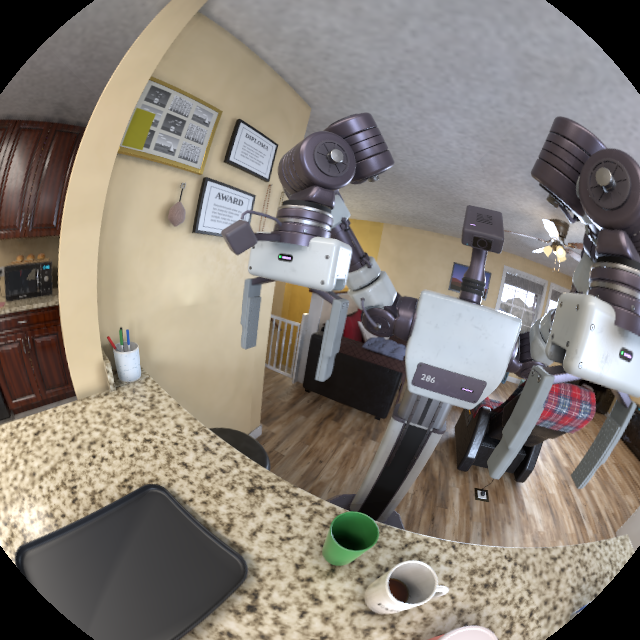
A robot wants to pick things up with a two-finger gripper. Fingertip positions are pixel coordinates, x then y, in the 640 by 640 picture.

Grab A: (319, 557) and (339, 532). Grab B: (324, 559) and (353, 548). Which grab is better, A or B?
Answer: A

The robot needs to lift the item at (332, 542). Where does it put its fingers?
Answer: [[327, 529], [358, 564]]

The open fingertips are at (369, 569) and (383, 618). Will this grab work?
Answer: No

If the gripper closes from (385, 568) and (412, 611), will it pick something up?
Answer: Yes

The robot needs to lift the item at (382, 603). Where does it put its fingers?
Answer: [[375, 577], [397, 614]]

